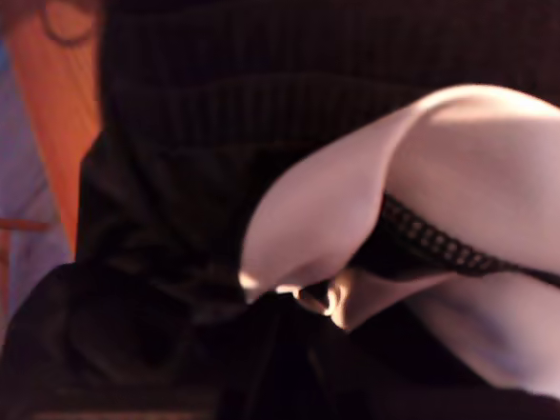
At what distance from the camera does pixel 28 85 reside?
309mm

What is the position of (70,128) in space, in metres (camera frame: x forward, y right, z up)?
(0.272, -0.131, 0.051)

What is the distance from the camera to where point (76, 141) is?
0.869 ft

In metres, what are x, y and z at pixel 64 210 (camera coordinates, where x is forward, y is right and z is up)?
(0.253, -0.125, 0.000)

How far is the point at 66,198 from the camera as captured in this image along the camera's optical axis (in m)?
0.255

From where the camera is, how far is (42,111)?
0.291m

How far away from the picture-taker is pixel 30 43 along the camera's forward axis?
1.064 ft

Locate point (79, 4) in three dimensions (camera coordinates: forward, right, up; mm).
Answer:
(303, -140, 144)

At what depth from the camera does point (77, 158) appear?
260mm

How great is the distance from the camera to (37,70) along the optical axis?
1.012 ft

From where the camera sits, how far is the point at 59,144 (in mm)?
272

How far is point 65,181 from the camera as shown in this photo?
0.260 meters
